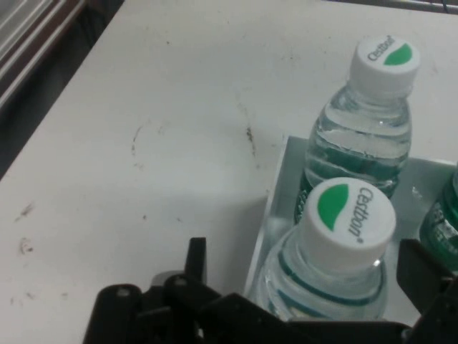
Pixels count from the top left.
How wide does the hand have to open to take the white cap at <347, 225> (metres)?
Somewhere near 0.030 metres.

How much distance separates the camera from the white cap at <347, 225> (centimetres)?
Somewhere near 15.1 centimetres.

